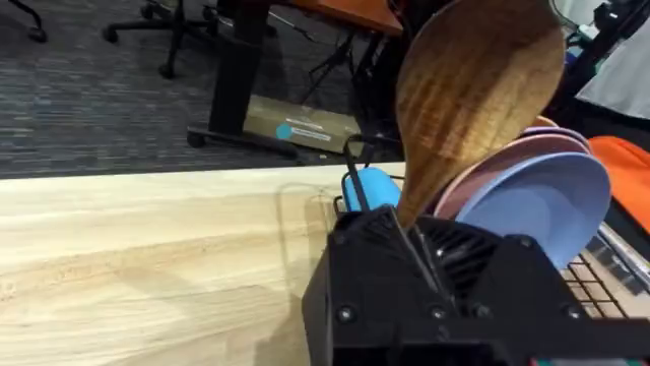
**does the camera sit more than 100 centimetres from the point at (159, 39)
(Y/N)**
Y

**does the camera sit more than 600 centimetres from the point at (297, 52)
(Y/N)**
N

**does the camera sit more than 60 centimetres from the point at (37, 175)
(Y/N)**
Y

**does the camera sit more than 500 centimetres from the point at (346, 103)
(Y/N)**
N

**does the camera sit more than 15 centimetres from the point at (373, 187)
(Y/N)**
Y

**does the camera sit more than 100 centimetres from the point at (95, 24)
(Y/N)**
Y

